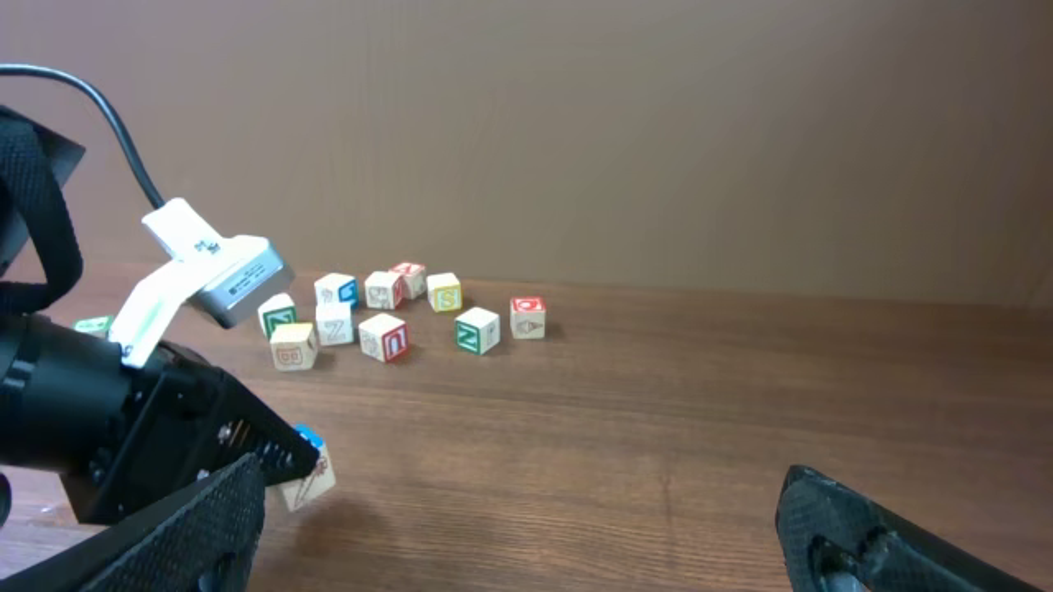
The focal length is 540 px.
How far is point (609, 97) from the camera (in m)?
0.54
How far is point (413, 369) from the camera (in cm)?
46.4
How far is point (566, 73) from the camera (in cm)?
53.7
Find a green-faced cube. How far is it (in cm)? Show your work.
Location: (477, 326)
Edge pixels: (477, 308), (477, 354)
Apparent span = 354 - 308 = 46 px
Real span ~ 4.3 cm
Distance from the camera = focal length * real span / apparent span = 540 * 4.3 / 46 = 50.5 cm
